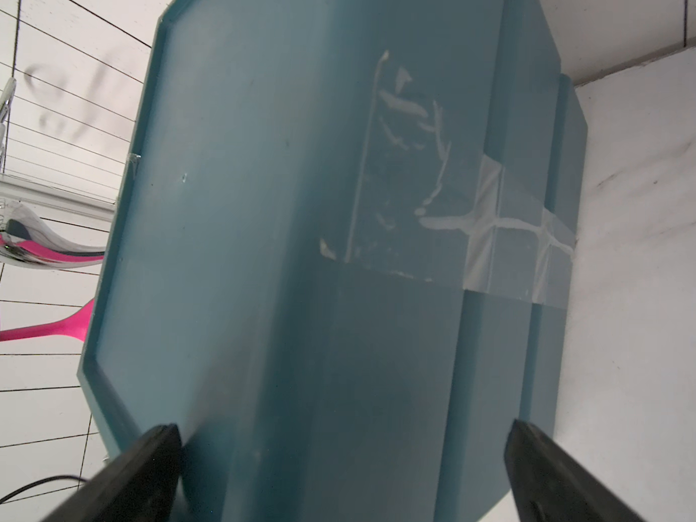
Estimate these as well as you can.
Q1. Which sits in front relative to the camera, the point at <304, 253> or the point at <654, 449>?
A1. The point at <304, 253>.

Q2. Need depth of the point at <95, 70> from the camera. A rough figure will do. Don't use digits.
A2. Thirty centimetres.

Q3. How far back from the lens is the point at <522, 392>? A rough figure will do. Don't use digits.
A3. Eighteen centimetres.

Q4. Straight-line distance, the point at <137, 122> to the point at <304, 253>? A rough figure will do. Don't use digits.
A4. Eighteen centimetres.

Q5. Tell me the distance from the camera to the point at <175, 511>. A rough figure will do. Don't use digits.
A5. Nine centimetres.

